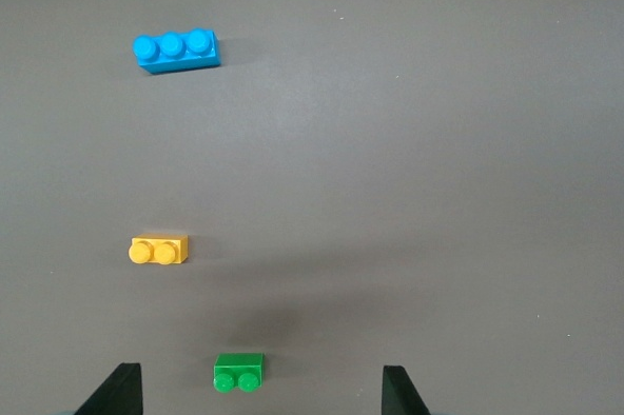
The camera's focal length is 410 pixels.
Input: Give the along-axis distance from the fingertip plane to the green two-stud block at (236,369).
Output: around 35.9 centimetres
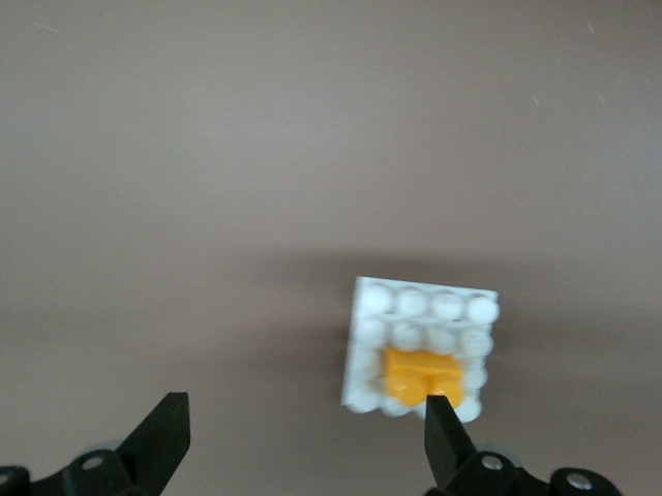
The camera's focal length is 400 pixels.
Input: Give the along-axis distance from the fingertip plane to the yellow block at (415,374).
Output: around 17.5 centimetres
